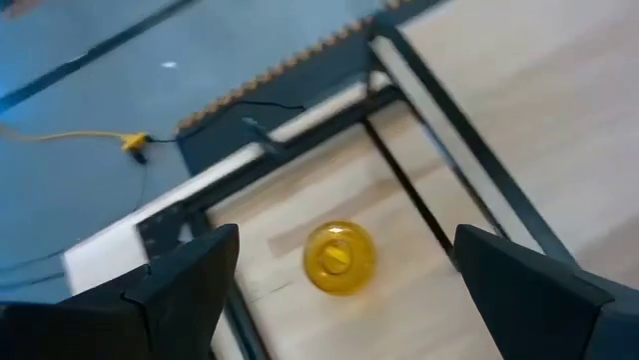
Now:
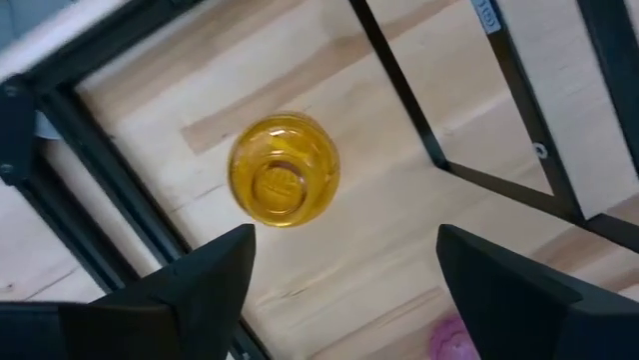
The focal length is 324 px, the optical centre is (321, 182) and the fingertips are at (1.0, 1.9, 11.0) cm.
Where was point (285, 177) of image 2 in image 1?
[338, 249]
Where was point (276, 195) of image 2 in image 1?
[332, 261]
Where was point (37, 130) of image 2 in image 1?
[180, 236]
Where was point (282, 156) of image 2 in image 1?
[337, 237]
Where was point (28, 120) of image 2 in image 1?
[177, 228]
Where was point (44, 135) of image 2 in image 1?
[183, 239]
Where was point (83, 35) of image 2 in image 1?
[219, 180]
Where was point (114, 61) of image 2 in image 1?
[231, 196]
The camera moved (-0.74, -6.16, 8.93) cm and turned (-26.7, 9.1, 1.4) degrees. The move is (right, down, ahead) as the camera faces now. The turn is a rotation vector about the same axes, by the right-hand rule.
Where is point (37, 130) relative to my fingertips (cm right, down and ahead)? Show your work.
Same point in image 1: (180, 236)
Lens distortion: small
Corrected for the turn = (180, 236) rotated by (26.7, -9.1, -1.4) degrees = (107, 84)
Shift in x = 107 - 37 = 70 px
Pixels from centre = 107 - 321 = -214 px
Depth = (focal length * move right - pixels from centre * move ahead) / shift = (324 * (-0.74) - (-214) * 8.93) / 70 = (-239.76 - (-1911.02)) / 70 = 1671.26 / 70 = 23.9 cm
Right of the camera: about -21.3 cm
Down from the camera: about -3.9 cm
From the fingertips = (right, down, depth) - fingertips = (-21.3, -3.9, 23.9) - (1.0, 1.9, 11.0) = (-22.3, -5.8, 12.9) cm
If I closed now, would that point be between the fingertips? no
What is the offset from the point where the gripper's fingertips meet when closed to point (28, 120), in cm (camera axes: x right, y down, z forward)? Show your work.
Same point in image 1: (177, 228)
Lens distortion: small
Corrected for the turn = (177, 228) rotated by (26.7, -9.1, -1.4) degrees = (101, 74)
Shift in x = 101 - 28 = 73 px
Pixels from centre = 101 - 321 = -220 px
Depth = (focal length * move right - pixels from centre * move ahead) / shift = (324 * (-0.74) - (-220) * 8.93) / 73 = (-239.76 - (-1964.6)) / 73 = 1724.84 / 73 = 23.6 cm
Right of the camera: about -21.6 cm
Down from the camera: about -4.6 cm
From the fingertips = (right, down, depth) - fingertips = (-21.6, -4.6, 23.6) - (1.0, 1.9, 11.0) = (-22.6, -6.5, 12.6) cm
If I closed now, would that point be between the fingertips? no
